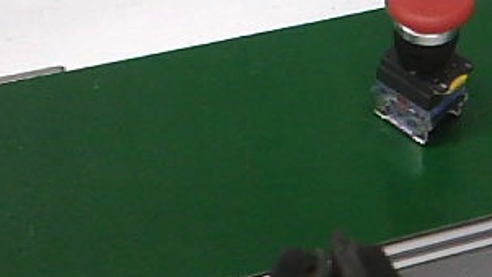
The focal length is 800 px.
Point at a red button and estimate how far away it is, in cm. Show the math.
Pixel: (430, 2)
Endpoints: (386, 1), (473, 1)
Size in pixels = 473 - 386 = 87 px
True size: about 3.5 cm
Distance from the camera = focal length * true size / size in pixels = 800 * 3.5 / 87 = 32.2 cm
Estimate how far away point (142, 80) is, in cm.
41.7
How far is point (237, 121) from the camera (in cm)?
39.8
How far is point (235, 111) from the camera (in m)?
0.40
